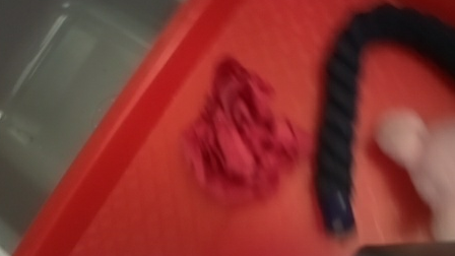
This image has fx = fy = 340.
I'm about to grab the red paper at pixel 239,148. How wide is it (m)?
Approximately 0.048 m.
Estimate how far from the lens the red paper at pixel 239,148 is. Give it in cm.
Maybe 15.0 cm.
